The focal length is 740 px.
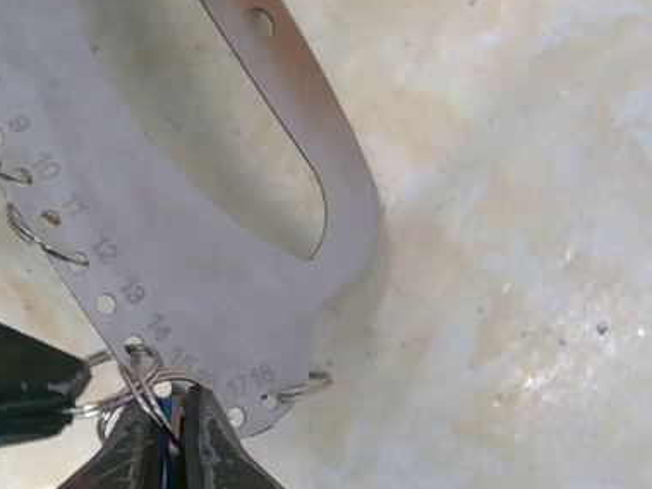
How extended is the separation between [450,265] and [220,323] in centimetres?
6.2

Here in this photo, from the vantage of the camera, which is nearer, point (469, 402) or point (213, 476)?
point (213, 476)

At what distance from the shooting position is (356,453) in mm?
196

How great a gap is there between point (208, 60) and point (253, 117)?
1.8cm

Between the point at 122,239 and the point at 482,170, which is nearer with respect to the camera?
the point at 122,239

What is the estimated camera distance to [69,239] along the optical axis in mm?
142

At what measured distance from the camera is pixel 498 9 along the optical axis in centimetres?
18.1

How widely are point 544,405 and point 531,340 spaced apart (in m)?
0.017

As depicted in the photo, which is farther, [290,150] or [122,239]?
[290,150]

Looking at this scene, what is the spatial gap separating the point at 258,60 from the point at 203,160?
2.8 cm

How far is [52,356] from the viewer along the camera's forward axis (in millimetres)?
135

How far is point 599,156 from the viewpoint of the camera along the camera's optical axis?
0.182 metres

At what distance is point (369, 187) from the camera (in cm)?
18.7

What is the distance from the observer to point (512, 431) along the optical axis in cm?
19.1

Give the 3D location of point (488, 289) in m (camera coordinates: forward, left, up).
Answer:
(0.188, -0.038, -0.011)

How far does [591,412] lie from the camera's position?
0.188 meters

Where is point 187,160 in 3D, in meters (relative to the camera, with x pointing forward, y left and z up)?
(0.192, 0.036, 0.022)
